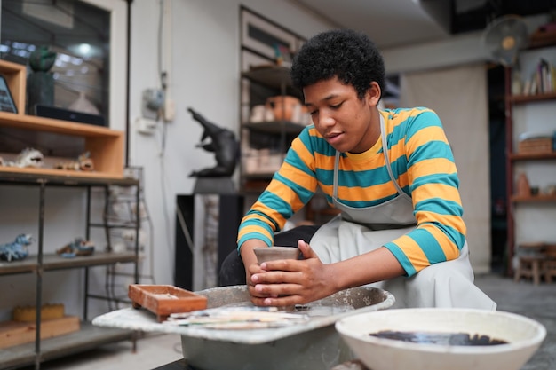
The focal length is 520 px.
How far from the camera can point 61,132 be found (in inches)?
108

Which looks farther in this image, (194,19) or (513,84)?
(513,84)

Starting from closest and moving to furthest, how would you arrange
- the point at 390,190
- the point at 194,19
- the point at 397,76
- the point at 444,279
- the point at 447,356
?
1. the point at 447,356
2. the point at 444,279
3. the point at 390,190
4. the point at 194,19
5. the point at 397,76

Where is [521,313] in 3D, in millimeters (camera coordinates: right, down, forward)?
(1602, 846, 3387)

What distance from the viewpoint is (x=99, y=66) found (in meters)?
3.07

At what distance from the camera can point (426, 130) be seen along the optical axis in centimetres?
130

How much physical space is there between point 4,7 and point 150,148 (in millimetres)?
1190

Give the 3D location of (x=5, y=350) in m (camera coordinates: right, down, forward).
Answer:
(-1.19, 0.72, 2.26)

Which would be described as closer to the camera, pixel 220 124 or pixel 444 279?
pixel 444 279

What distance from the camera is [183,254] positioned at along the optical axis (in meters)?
3.49

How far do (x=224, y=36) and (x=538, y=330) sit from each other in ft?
12.3

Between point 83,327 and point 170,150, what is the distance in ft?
4.50

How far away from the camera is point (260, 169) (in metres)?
4.11

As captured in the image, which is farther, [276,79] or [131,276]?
[276,79]

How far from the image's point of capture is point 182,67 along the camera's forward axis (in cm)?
372

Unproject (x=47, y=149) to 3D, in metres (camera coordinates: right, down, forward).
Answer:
(-1.22, -0.19, 2.73)

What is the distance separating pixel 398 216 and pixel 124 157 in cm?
222

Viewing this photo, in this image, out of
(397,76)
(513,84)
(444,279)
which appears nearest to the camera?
(444,279)

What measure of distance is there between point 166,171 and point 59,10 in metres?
1.21

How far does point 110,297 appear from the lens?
2.99 metres

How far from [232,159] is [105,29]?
1.12m

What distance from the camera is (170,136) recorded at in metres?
3.61

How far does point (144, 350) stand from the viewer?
271 centimetres
